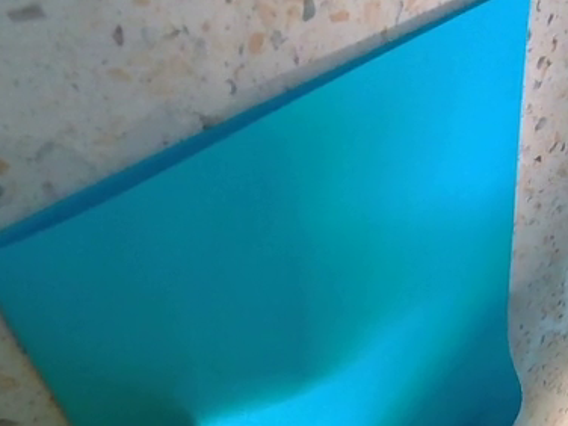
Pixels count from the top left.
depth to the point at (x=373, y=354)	4.3 inches
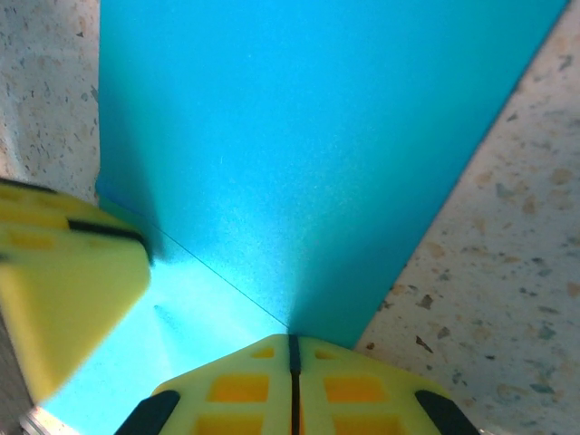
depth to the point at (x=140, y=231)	4.4 inches
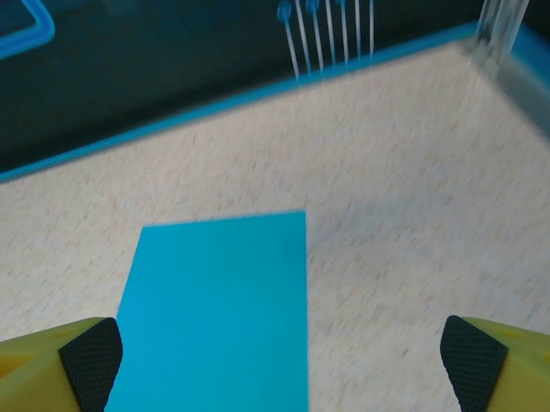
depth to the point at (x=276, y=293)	12.0 inches
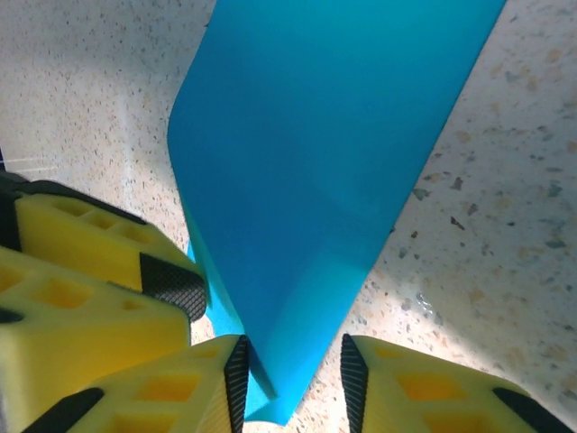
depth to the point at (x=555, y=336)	3.2 inches
